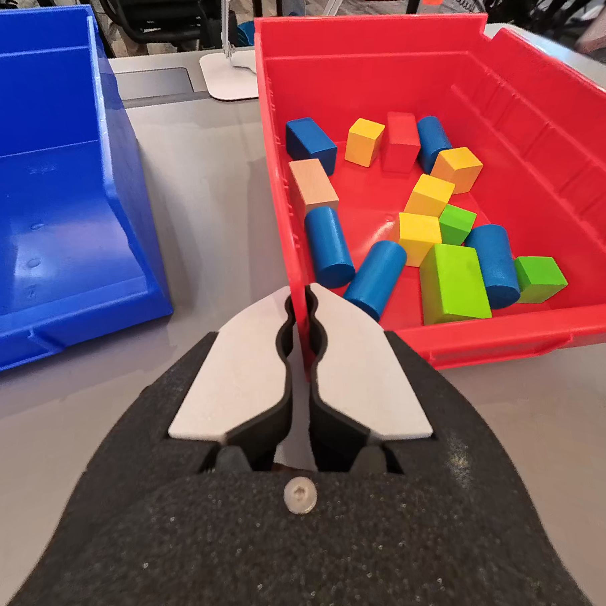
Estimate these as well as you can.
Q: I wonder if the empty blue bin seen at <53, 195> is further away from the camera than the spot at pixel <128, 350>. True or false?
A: True
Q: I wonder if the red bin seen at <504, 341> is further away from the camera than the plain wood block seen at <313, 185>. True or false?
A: False
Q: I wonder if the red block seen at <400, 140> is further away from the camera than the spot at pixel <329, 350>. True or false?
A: True
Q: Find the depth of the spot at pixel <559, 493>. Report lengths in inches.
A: 5.6in
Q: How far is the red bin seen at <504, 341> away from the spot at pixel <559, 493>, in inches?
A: 3.6in
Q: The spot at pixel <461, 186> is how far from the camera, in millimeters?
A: 263mm
